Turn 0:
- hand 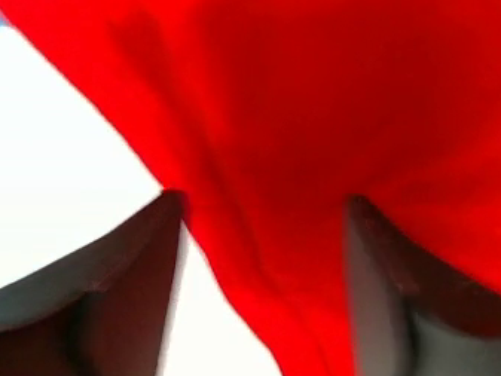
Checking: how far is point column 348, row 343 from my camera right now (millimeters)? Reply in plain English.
203 mm, roughly.
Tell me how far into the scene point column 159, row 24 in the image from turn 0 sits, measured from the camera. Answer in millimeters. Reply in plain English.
Its depth is about 141 mm.
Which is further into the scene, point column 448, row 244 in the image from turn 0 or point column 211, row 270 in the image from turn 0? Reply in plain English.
The farther one is point column 211, row 270 in the image from turn 0.
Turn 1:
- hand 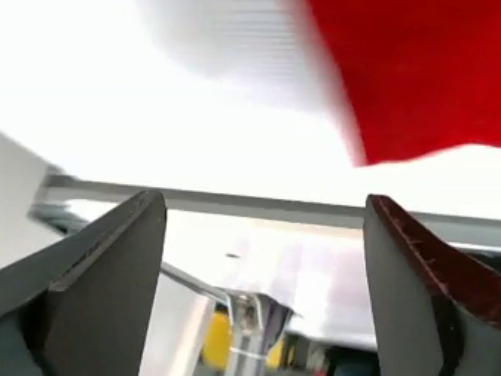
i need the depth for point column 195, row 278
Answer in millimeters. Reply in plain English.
508 mm or so.
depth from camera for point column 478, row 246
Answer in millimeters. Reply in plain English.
That's 271 mm.
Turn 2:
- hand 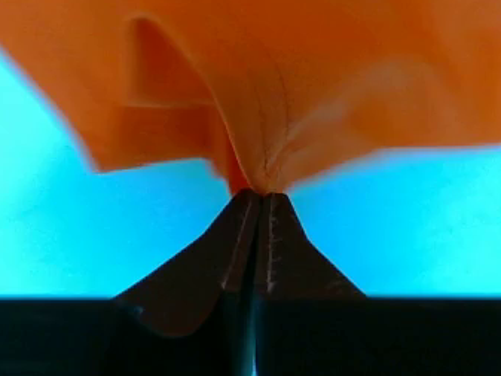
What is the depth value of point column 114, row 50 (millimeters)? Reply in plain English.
It's about 174 mm away.
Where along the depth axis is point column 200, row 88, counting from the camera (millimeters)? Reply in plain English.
It's roughly 177 mm from the lens.
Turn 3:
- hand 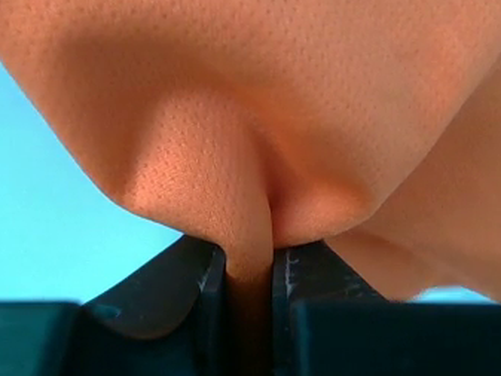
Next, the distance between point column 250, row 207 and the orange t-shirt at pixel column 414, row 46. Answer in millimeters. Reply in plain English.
38 mm or so.
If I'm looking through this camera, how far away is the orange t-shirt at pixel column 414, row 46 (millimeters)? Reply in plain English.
About 96 mm from the camera.
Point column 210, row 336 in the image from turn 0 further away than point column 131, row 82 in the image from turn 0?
Yes
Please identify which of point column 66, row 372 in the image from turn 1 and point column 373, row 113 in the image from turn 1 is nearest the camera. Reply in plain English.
Should be point column 66, row 372 in the image from turn 1.
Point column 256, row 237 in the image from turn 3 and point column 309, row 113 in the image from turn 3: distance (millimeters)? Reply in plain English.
approx 22 mm
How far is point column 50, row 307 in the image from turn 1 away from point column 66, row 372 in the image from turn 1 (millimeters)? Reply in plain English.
About 13 mm, straight-line.
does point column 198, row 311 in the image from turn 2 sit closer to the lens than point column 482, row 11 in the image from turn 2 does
Yes
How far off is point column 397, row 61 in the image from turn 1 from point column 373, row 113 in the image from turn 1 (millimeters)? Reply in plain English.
Around 31 mm, point to point.
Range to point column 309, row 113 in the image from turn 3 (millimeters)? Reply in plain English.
I'd estimate 92 mm.
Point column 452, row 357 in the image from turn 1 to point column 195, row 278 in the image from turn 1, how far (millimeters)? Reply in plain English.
About 444 mm, straight-line.
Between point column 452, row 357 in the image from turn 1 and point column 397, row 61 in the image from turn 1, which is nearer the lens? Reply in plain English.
I'd say point column 452, row 357 in the image from turn 1.
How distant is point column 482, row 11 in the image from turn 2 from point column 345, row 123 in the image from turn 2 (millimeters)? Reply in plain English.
Just about 53 mm.
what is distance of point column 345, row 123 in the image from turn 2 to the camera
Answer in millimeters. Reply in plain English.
Approximately 186 mm.
